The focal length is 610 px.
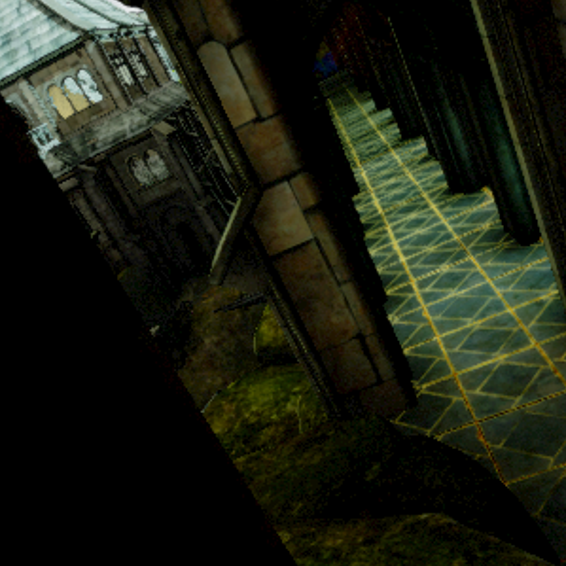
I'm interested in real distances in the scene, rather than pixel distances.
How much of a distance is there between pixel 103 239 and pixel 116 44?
11.8 meters

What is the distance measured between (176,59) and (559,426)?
204 inches

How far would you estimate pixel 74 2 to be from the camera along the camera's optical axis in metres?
37.0

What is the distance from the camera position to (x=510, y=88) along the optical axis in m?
6.05

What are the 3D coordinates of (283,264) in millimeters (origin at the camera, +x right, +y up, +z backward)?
(-8, 202, -6537)

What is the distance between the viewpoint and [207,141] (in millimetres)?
42119

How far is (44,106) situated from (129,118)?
486 centimetres

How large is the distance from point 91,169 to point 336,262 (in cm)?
2822

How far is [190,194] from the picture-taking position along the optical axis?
33611 mm

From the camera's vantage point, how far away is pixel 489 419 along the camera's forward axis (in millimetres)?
6565

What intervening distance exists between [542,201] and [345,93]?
25.7 metres

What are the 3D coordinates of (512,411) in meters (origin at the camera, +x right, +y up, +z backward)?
(2.45, -1.39, -6.51)

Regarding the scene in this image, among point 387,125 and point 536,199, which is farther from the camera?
point 387,125

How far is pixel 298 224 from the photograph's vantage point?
6356 mm

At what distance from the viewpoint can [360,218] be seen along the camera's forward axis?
13844mm

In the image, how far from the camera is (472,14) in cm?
604

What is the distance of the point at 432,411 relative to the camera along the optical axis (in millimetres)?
7051

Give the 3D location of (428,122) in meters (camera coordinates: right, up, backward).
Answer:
(2.86, 3.17, -12.06)

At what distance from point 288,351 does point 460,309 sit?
3557 millimetres
